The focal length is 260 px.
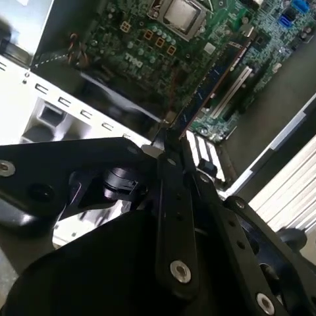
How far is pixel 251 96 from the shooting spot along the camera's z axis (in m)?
0.384

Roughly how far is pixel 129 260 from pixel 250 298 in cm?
3.2

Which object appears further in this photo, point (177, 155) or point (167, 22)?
point (167, 22)

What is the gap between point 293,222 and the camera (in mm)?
514

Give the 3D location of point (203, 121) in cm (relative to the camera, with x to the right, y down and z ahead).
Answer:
(7.1, -5.6, 40.8)

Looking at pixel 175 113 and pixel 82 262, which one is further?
pixel 175 113

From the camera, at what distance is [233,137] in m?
0.395

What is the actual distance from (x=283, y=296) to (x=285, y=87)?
1.010 feet

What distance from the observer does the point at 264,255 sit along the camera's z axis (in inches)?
3.79

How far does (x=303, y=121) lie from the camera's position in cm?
24.3

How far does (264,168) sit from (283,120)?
0.211 feet

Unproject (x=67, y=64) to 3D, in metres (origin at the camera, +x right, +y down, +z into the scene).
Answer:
(-0.106, -0.110, 0.306)

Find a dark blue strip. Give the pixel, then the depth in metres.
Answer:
(212, 86), 0.157 metres

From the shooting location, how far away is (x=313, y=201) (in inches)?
19.22

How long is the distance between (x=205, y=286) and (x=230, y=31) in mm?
353

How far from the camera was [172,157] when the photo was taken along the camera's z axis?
0.418ft

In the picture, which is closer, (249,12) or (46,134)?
(249,12)

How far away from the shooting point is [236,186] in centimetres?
28.1
